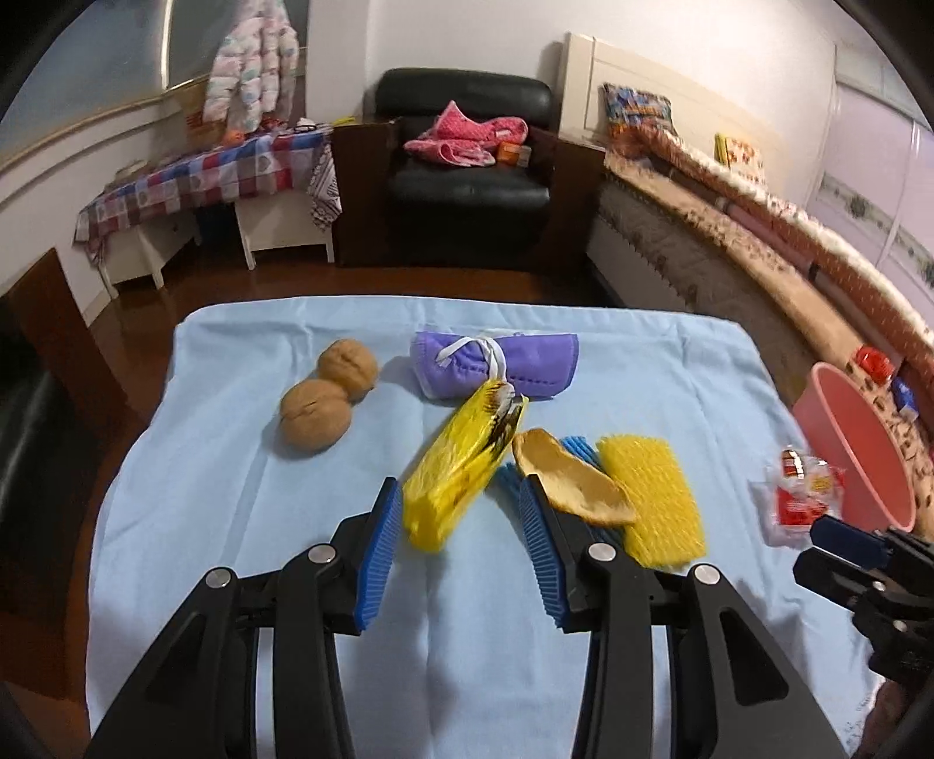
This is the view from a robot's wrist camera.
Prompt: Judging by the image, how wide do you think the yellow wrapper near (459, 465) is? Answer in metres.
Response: 0.031 metres.

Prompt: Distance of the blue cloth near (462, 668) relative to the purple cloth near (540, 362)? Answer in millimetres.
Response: 165 millimetres.

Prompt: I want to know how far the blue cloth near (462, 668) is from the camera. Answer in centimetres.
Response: 11.8 centimetres.

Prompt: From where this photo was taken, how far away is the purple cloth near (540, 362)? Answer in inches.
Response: 8.1 inches.

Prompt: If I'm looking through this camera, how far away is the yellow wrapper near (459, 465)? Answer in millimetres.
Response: 150 millimetres.

